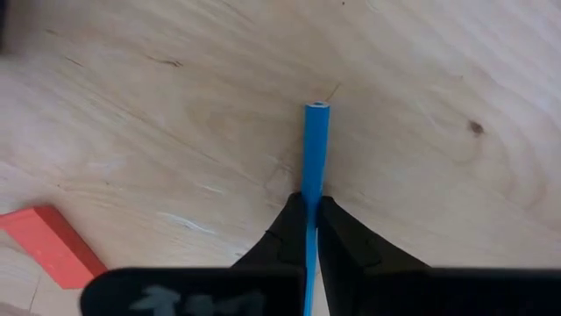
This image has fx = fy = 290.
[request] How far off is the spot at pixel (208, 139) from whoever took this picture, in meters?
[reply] 0.081m
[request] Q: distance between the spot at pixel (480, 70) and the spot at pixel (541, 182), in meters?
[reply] 0.043m
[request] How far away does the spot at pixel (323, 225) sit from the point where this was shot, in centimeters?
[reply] 8.4cm
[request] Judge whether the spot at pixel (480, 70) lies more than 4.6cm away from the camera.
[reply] yes
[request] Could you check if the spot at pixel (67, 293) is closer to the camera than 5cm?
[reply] no
